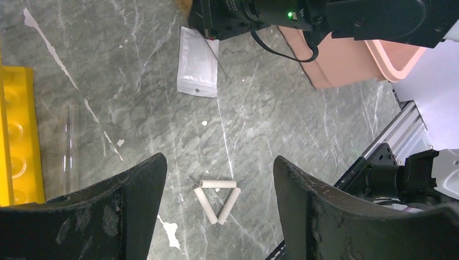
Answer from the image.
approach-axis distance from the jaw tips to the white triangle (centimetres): 6.3
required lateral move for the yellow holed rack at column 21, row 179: left
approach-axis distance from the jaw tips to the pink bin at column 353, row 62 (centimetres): 21.6
